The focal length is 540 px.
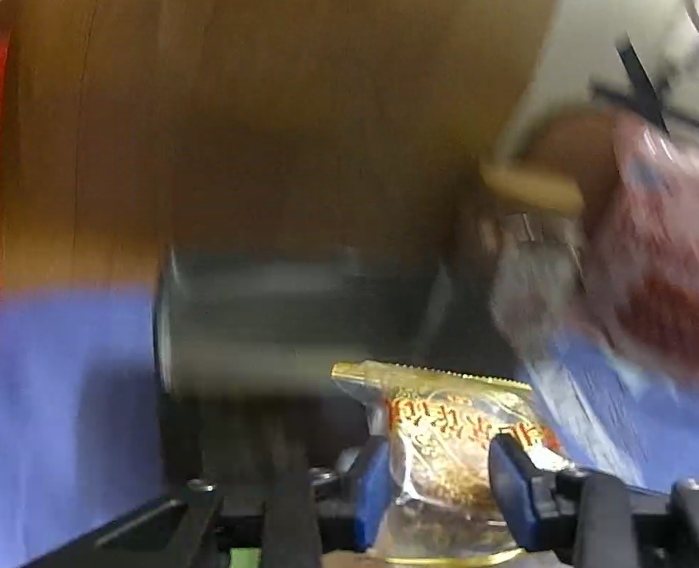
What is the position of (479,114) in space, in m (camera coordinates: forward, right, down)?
(0.437, 0.107, -0.148)

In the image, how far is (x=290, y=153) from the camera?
0.424 meters

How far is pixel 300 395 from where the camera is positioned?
0.264m

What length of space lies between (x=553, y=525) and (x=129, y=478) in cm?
24.3

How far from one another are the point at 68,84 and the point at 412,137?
0.286 m

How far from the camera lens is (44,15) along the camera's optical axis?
1.022 ft

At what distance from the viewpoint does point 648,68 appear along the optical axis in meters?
0.446

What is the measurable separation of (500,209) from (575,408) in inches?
6.85

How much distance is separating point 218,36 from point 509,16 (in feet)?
0.751

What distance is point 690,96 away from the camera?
18.66 inches

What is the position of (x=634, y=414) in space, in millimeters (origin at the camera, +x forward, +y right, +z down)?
(398, 239, 110)

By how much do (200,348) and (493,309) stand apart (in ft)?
0.857

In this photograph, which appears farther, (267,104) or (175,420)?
(267,104)

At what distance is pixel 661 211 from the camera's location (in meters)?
0.436

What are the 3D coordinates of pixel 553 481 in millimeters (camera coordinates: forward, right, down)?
(97, 40, 40)

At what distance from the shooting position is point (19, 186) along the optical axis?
1.225ft

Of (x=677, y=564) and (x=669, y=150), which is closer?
(x=677, y=564)

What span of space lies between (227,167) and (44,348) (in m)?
0.198

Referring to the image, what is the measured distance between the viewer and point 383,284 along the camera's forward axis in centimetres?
37.6

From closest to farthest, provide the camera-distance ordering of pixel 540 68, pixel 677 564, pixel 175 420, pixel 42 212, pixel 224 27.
pixel 677 564, pixel 175 420, pixel 224 27, pixel 42 212, pixel 540 68

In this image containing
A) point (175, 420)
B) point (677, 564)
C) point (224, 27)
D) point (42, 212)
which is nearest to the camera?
point (677, 564)

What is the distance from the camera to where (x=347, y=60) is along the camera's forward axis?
1.266 ft

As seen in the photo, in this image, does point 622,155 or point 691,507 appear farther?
point 622,155
